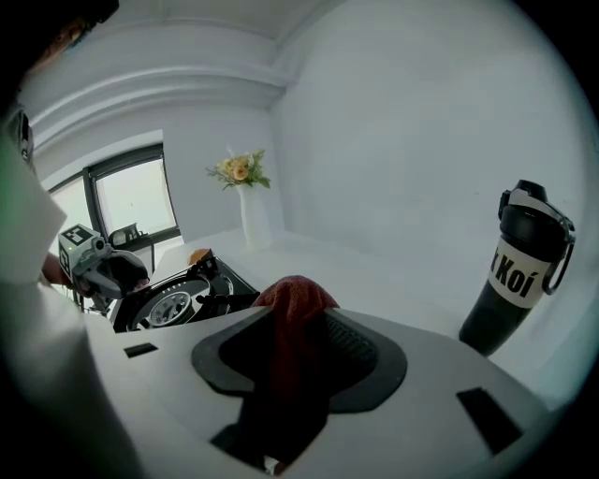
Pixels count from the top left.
> Can you tell me whether point column 184, row 223 or point column 389, row 240 is closer to the camera?
Point column 389, row 240
> Estimate the distance from the camera to point column 204, row 157.
Around 990 mm
> Does the gap between the lens and point column 330, row 239 exceed 1700 mm?
No
> What's the z-distance of point column 370, row 249 from the camera?
Around 848 mm
> What's the 3D distance point column 184, row 223 to point column 375, row 294?
Around 1404 mm
> Less than 500 mm between the lens and point column 375, row 294?
Yes
